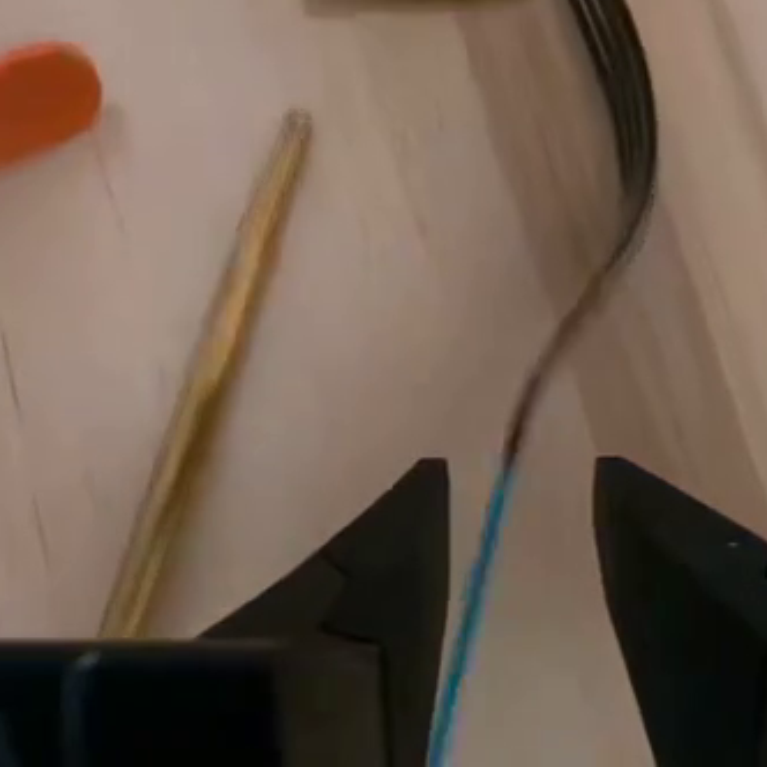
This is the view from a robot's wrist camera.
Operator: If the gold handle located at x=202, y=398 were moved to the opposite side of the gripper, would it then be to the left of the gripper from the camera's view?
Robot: no
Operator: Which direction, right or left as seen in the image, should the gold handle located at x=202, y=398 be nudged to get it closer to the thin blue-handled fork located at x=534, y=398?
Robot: right
